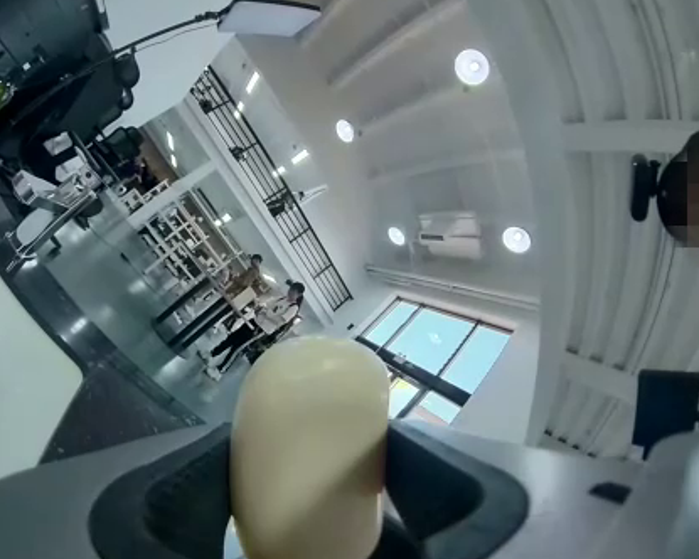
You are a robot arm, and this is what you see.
In this image, the depth of pixel <125, 401> is roughly 0.9ft.
Pixel <251, 79> has a depth from the camera of 19.0ft.
The nearer to the camera, of pixel <437, 122> and pixel <507, 138>, is pixel <507, 138>.
Along the camera's viewing axis, pixel <413, 377> is 17.2ft out.
The camera depth at pixel <297, 142> is 22.3ft.
The 3D distance between pixel <251, 79> and pixel <445, 130> comes to 17.3ft.
